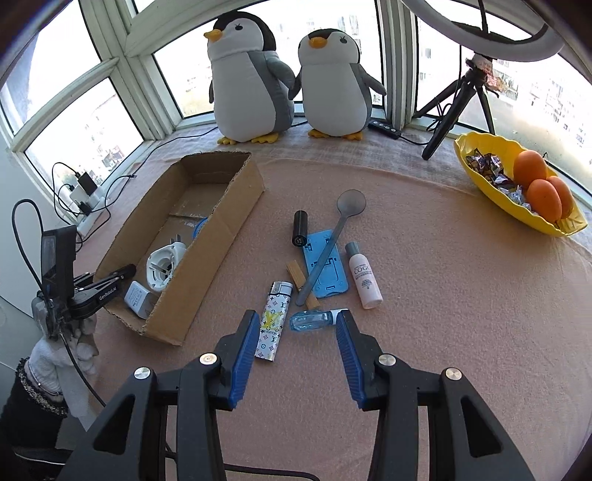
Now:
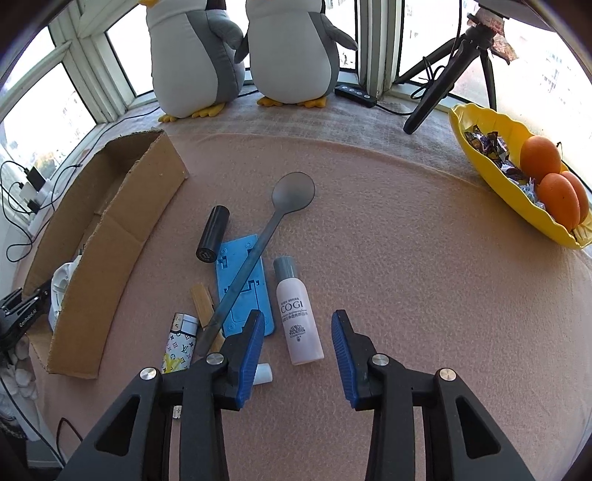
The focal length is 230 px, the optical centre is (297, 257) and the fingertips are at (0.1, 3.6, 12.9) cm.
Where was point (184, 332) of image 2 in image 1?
[283, 293]
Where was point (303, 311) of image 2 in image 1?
[369, 271]
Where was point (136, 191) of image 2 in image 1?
[235, 197]
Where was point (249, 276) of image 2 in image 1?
[329, 255]
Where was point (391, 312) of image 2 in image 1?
[420, 276]
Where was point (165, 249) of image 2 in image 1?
[255, 241]
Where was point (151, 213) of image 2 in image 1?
[242, 214]
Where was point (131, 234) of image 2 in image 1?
[228, 229]
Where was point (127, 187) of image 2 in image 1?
[230, 193]
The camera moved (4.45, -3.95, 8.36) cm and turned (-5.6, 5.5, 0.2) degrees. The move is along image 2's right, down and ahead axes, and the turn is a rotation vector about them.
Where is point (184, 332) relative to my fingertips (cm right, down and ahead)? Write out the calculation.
In image 1: (283, 293)
Lens distortion: too large to triangulate
Depth ~ 14.4 cm
Right of the camera ~ -8.1 cm
Down from the camera ~ 5.4 cm
From the fingertips = (right, down, depth) - fingertips = (-8.1, 5.4, 14.4) - (0.1, 3.6, 12.9) = (-8.2, 1.8, 1.5) cm
Between the fingers? no
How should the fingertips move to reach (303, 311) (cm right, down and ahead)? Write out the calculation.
In image 1: (369, 271)
Lens distortion: small
Without the rotation = (369, 271) rotated by (5.6, -5.5, -0.2) degrees = (345, 248)
Parallax in y = 248 - 311 = -63 px
Pixels from centre = 248 - 257 = -9 px
Depth = (focal length * move down - pixels from centre * move ahead) / parallax = (230 * (-3.95) - (-9) * 8.36) / (-63) = (-908.5 - (-75.24)) / (-63) = -833.26 / (-63) = 13.2 cm
Right of the camera = (x - centre x) * depth / focal length = (303 - 297) * 13.2 / 230 = 0.3 cm
Down from the camera = (y - centre y) * depth / focal length = (311 - 257) * 13.2 / 230 = 3.1 cm
From the fingertips = (right, down, depth) - fingertips = (0.3, 3.1, 13.2) - (0.1, 3.6, 12.9) = (0.2, -0.5, 0.3) cm
Between the fingers? yes
